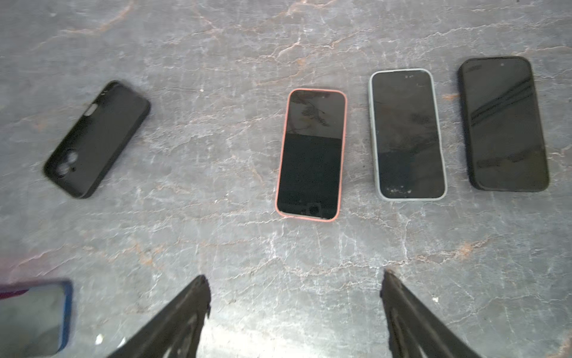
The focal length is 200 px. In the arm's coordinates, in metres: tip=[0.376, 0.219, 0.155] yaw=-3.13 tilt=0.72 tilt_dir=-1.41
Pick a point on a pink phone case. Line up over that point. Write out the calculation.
Pink phone case: at (287, 215)
Going straight down, the gripper lands at: (307, 250)
Error right in the image ≈ -0.022 m
Error up in the image ≈ 0.036 m
Image right, in the arm's axes = (cos(yaw), sin(yaw)) = (cos(-3.13), sin(-3.13)) = (-1.000, -0.012)
Image up, in the arm's axes = (-sin(yaw), cos(yaw)) = (0.012, -1.000)
Move = error right * image right + error up * image up = -0.022 * (-1.000, -0.012) + 0.036 * (0.012, -1.000) = (0.022, -0.036) m
Goal = tip + move = (0.376, 0.219) + (0.022, -0.036) = (0.398, 0.183) m
Length of the move = sqrt(0.022^2 + (-0.036)^2) = 0.042 m
Lined up to begin with (within 0.02 m)? 0.042 >= 0.02, so no
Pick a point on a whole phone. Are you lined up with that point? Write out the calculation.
Whole phone: at (507, 166)
Going straight down, the gripper lands at: (307, 250)
Error right in the image ≈ 0.220 m
Error up in the image ≈ 0.082 m
Image right, in the arm's axes = (cos(yaw), sin(yaw)) = (cos(-3.13), sin(-3.13)) = (-1.000, -0.012)
Image up, in the arm's axes = (-sin(yaw), cos(yaw)) = (0.012, -1.000)
Move = error right * image right + error up * image up = 0.220 * (-1.000, -0.012) + 0.082 * (0.012, -1.000) = (-0.219, -0.085) m
Goal = tip + move = (0.376, 0.219) + (-0.219, -0.085) = (0.157, 0.134) m
Length of the move = sqrt((-0.219)^2 + (-0.085)^2) = 0.235 m
Lined up (within 0.02 m)? 0.235 >= 0.02, so no
